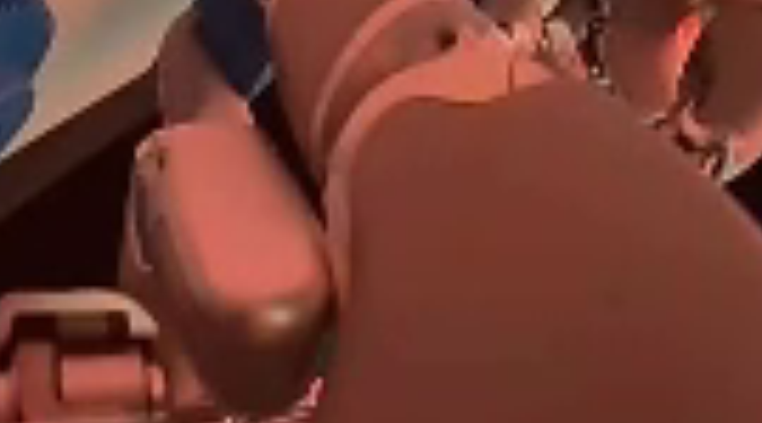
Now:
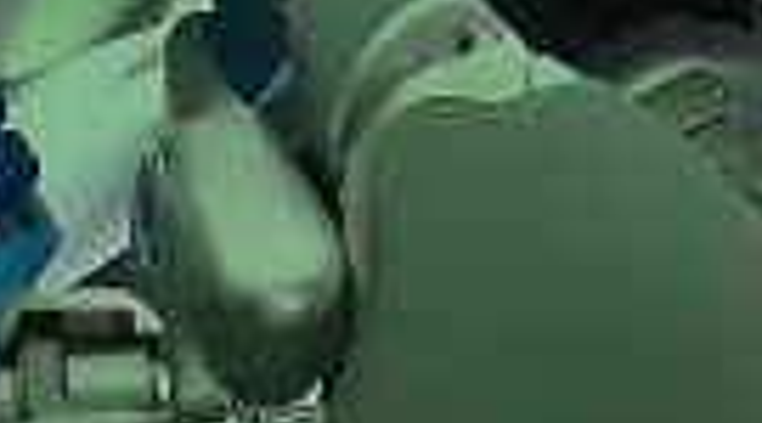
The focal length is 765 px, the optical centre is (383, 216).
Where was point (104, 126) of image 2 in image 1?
out of view
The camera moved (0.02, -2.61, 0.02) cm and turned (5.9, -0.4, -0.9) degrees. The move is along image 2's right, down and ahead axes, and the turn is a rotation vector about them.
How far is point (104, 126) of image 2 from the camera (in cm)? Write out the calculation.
Match in image 1: out of view, so can't triangulate
Depth by eye: about 19.0 cm
